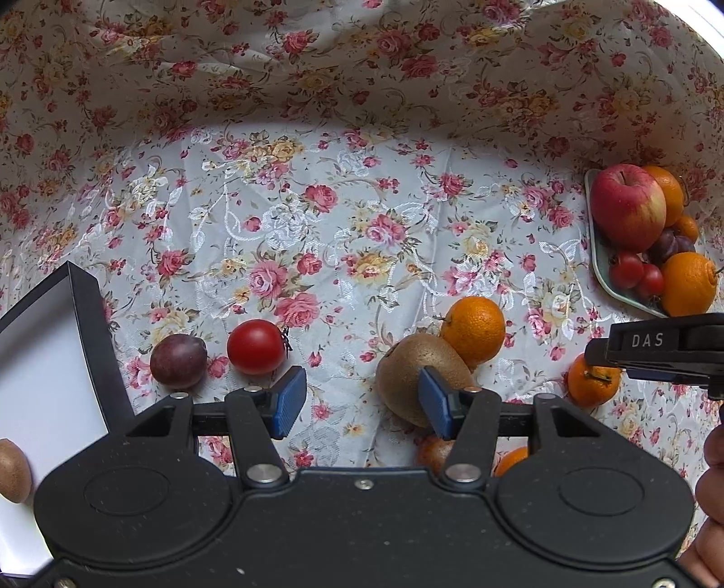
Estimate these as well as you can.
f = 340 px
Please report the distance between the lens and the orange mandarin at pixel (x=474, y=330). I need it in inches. 7.3 inches
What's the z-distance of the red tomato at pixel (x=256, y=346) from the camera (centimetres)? 18.5 centimetres
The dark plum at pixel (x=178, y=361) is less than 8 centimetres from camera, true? No
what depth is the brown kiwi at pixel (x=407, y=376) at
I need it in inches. 6.6 inches
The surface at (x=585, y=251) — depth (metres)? 0.248 metres
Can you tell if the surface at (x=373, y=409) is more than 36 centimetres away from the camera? No
